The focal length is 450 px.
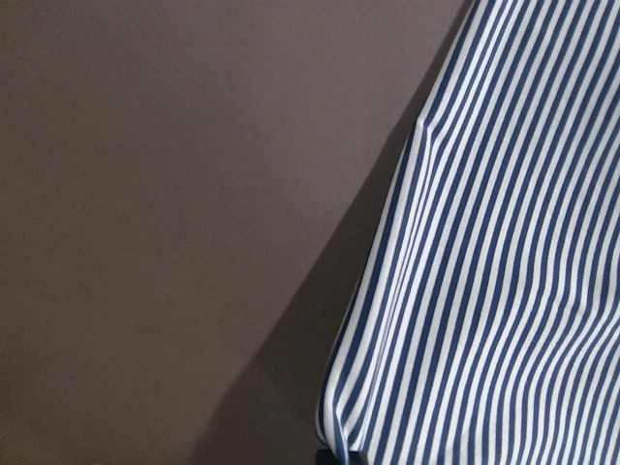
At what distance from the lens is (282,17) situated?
0.20 meters

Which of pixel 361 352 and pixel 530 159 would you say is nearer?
pixel 361 352

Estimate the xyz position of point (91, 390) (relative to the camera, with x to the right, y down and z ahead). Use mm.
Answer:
(-96, 69, 197)

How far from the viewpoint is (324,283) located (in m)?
0.20

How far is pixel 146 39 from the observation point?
19.9cm

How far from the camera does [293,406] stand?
204 millimetres

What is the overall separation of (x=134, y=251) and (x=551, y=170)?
196mm

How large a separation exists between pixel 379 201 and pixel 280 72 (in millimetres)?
74

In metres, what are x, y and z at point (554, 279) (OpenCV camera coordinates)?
(0.114, 0.021, 0.210)

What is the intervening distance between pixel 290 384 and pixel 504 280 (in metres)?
0.11

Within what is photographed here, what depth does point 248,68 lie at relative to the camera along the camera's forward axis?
202 mm

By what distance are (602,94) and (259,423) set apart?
0.731 feet

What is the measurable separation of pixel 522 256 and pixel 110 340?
190 millimetres

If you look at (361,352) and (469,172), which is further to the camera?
(469,172)

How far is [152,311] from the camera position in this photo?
199 mm

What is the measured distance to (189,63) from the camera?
0.20 m

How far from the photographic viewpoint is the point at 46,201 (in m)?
0.20

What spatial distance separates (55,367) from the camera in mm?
196

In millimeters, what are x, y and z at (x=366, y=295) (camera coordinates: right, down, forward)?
(23, 26, 186)

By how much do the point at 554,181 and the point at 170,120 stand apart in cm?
18.0
